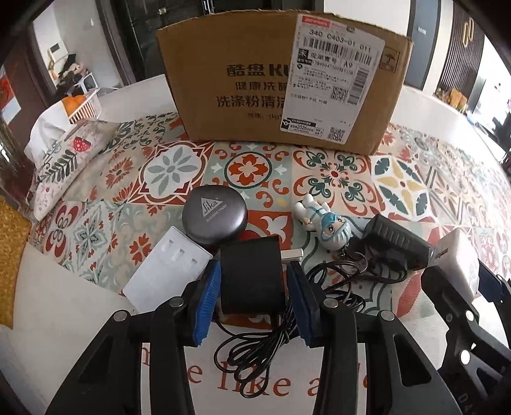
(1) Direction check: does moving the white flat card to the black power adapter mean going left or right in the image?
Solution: right
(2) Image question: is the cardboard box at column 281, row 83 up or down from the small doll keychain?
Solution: up
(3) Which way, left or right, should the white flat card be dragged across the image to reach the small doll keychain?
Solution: right
